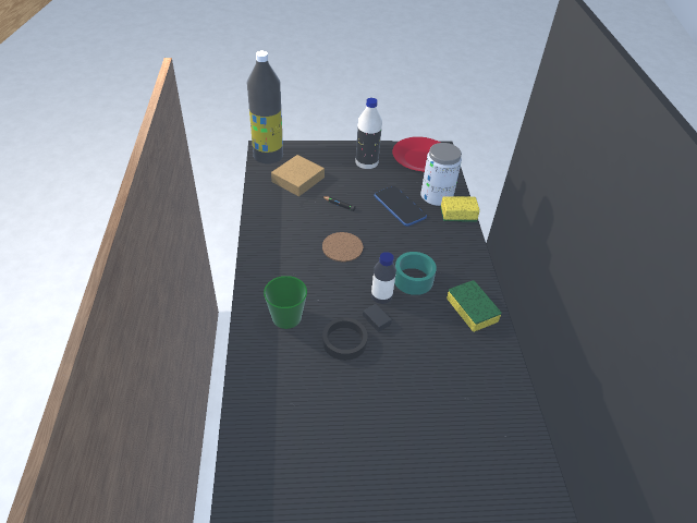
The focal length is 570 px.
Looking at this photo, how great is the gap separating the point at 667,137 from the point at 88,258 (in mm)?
2241

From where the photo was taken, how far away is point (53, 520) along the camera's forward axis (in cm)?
78.9

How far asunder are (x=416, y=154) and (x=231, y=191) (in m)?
1.382

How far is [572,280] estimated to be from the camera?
144.6 centimetres

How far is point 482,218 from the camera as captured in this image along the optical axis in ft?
9.165

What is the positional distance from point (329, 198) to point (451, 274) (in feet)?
1.279

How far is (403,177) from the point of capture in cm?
164.0

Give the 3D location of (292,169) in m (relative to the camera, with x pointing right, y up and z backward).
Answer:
(-0.155, 0.254, -1.586)

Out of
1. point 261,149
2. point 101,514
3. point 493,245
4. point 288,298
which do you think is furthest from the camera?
point 493,245

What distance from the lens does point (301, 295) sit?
48.97 inches

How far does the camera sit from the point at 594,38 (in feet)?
4.339

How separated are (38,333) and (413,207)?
5.165ft

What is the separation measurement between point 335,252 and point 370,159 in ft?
1.192

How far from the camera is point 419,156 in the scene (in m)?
1.707

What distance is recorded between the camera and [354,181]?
1.616m

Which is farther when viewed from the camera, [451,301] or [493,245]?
[493,245]

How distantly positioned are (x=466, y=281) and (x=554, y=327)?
0.357m

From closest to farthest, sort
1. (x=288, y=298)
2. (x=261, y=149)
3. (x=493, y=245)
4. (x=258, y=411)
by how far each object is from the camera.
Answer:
(x=258, y=411)
(x=288, y=298)
(x=261, y=149)
(x=493, y=245)

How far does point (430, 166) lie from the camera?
1481 mm

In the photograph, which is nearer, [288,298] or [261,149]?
[288,298]

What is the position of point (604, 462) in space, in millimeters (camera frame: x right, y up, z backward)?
(581, -455, -1300)

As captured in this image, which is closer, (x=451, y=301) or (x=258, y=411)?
(x=258, y=411)

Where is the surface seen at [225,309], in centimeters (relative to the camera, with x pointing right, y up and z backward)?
(-49.6, -19.6, -232.6)
